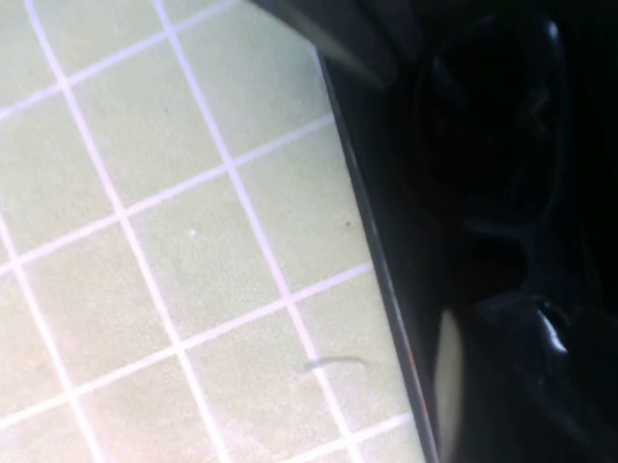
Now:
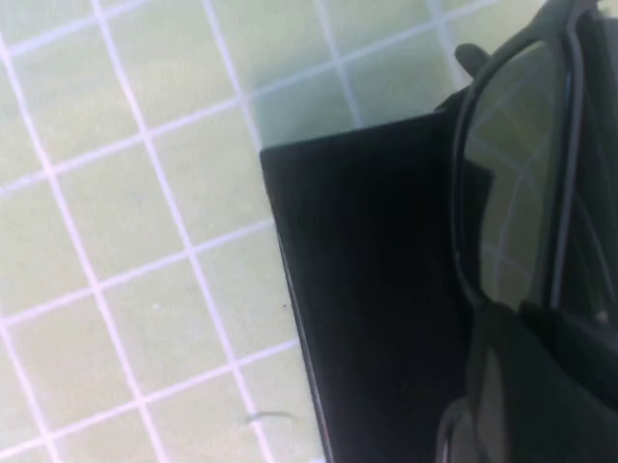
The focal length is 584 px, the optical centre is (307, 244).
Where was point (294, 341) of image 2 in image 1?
[363, 267]
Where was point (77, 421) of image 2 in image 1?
[107, 374]
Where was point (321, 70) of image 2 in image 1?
out of view
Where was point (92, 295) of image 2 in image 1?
[117, 223]
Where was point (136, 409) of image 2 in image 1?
[174, 357]
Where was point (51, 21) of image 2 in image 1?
out of view
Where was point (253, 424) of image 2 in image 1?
[315, 372]
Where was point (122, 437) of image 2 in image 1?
[159, 392]
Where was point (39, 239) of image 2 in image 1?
[55, 161]
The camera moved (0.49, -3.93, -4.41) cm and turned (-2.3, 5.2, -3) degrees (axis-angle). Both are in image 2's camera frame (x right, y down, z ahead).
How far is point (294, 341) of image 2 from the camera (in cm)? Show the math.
Same point in image 1: (363, 267)
Lens distortion: small
With the camera's turn undone = (363, 267) rotated by (2.3, -5.2, 3) degrees = (309, 245)
Shift in y = 245 - 341 = -96 px
Pixels from centre = 245 - 244 = 1 px
Depth = (focal length * move down - pixels from centre * move ahead) / shift = (584 * (-3.93) - 1 * (-4.41)) / (-96) = (-2295.12 - (-4.41)) / (-96) = -2290.71 / (-96) = 23.9 cm
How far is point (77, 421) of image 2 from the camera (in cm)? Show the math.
Same point in image 1: (107, 374)
Lens distortion: small
With the camera's turn undone = (107, 374) rotated by (2.3, -5.2, 3) degrees = (41, 342)
Shift in y = 342 - 421 = -79 px
Pixels from centre = 342 - 244 = 98 px
Depth = (focal length * move down - pixels from centre * move ahead) / shift = (584 * (-3.93) - 98 * (-4.41)) / (-79) = (-2295.12 - (-432.18)) / (-79) = -1862.94 / (-79) = 23.6 cm
